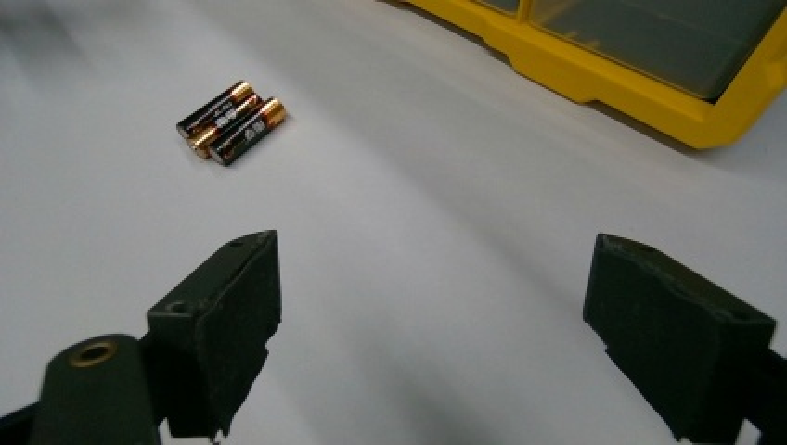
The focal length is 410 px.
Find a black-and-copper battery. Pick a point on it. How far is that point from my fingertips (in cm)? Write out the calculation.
Where the fingertips would meet: pixel (425, 246), depth ≈ 11.2 cm
Black-and-copper battery: pixel (236, 139), depth ≈ 22.5 cm
Ahead = object depth - fingertip depth = 22.5 - 11.2 = 11.3 cm
Right of the fingertips ≈ -9.6 cm
Down from the fingertips ≈ -5.3 cm
Straight-line distance = √(ahead² + right² + down²) = √(11.3² + (-9.6)² + (-5.3)²) = 15.7 cm
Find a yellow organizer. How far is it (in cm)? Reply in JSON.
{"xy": [678, 60], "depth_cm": 20.5}
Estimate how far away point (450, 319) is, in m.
0.17
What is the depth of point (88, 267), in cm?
19.1
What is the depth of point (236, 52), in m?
0.30
